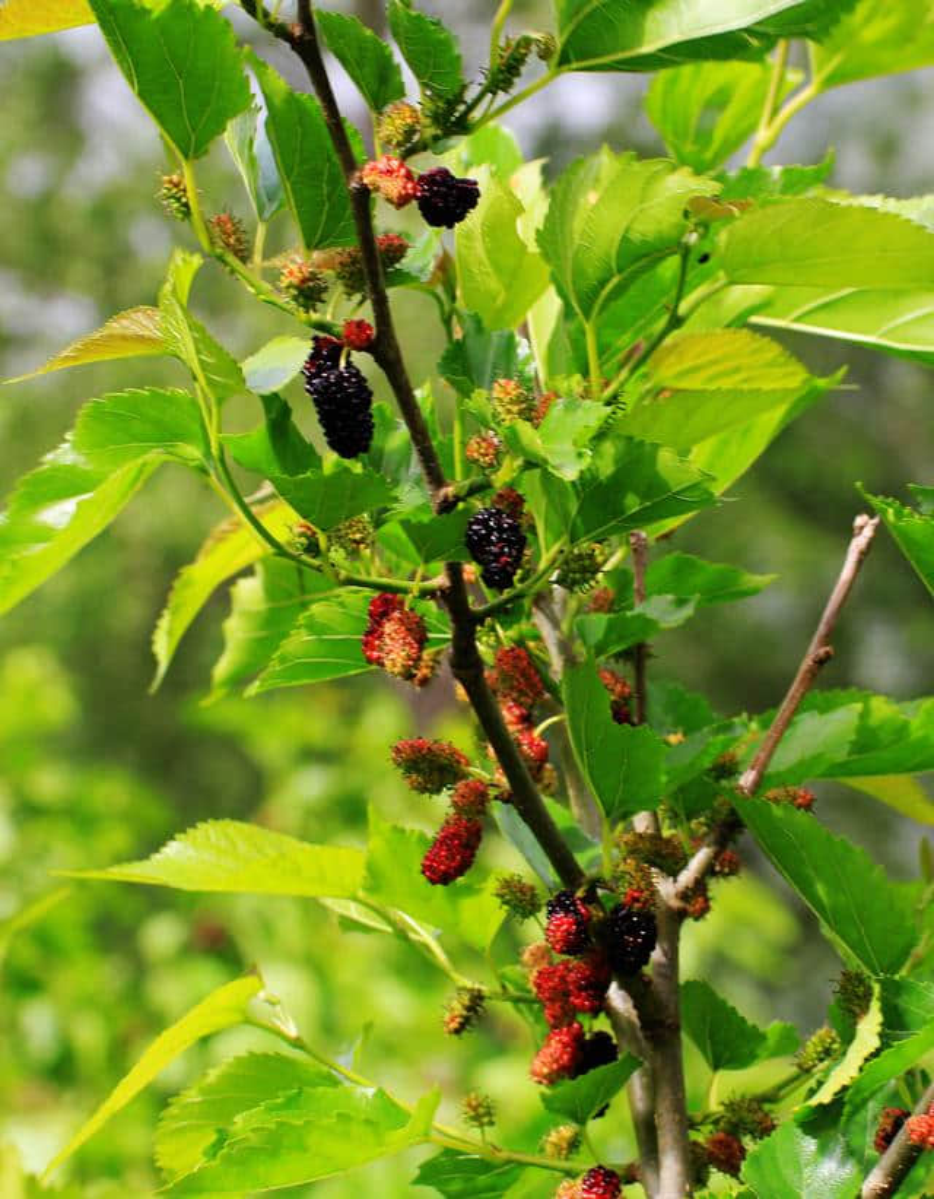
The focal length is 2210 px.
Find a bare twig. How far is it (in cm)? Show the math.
Location: (813, 654)
Opposite edges: (746, 795), (874, 517)
Size in pixels = √((874 − 746)² + (795 − 517)²) = 306 px
True size ≈ 7.2 cm
Distance = focal length × true size / size in pixels = 2210 × 7.2 / 306 = 52.0 cm
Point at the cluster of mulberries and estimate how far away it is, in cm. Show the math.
Location: (422, 189)
Opposite edges: (361, 170), (475, 208)
Size in pixels = √((475 − 361)² + (208 − 170)²) = 120 px
True size ≈ 2.5 cm
Distance = focal length × true size / size in pixels = 2210 × 2.5 / 120 = 46.0 cm
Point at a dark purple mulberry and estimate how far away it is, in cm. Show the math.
Location: (343, 408)
Opposite edges: (313, 355), (358, 454)
Size in pixels = √((358 − 313)² + (454 − 355)²) = 109 px
True size ≈ 2.2 cm
Distance = focal length × true size / size in pixels = 2210 × 2.2 / 109 = 44.6 cm
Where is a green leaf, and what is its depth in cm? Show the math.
Location: (244, 865)
Opposite edges: (72, 871), (361, 868)
Size in pixels = √((361 − 72)² + (871 − 868)²) = 289 px
True size ≈ 6.6 cm
Distance = focal length × true size / size in pixels = 2210 × 6.6 / 289 = 50.5 cm
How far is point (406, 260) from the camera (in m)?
0.47
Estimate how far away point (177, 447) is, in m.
0.46
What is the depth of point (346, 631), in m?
0.48
